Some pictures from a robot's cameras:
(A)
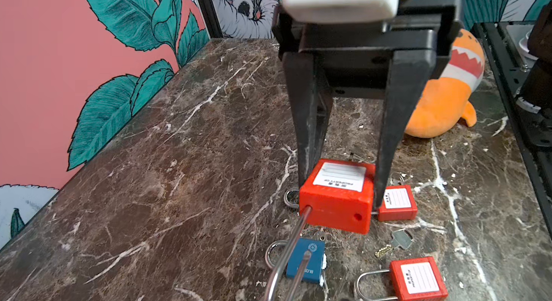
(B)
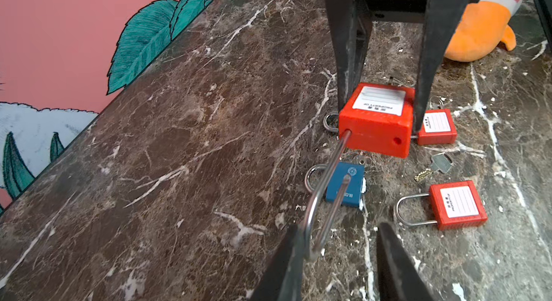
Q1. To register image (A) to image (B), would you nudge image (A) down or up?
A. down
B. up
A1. B

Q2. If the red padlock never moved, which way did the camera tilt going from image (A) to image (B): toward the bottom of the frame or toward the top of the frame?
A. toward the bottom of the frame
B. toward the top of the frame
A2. A

